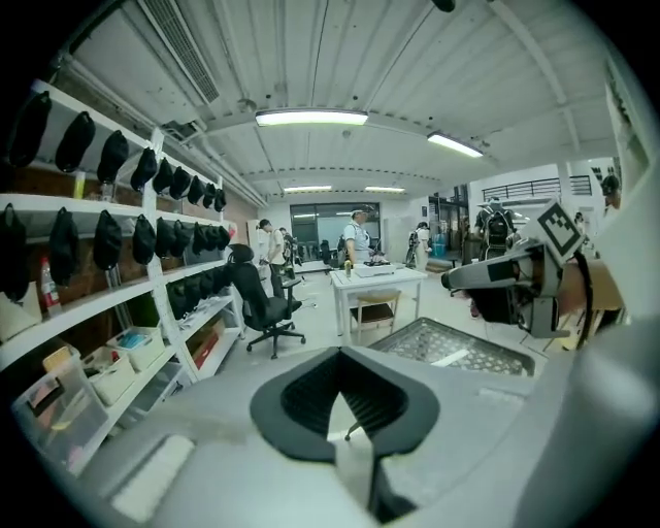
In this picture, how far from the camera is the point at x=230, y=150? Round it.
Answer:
~198 centimeters
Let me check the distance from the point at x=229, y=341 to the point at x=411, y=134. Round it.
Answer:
~356 centimeters
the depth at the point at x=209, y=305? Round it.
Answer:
~128 centimeters
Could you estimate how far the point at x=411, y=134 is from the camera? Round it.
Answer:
~168 centimeters
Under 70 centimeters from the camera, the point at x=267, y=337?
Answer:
Nope
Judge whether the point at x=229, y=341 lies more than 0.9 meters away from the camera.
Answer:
Yep
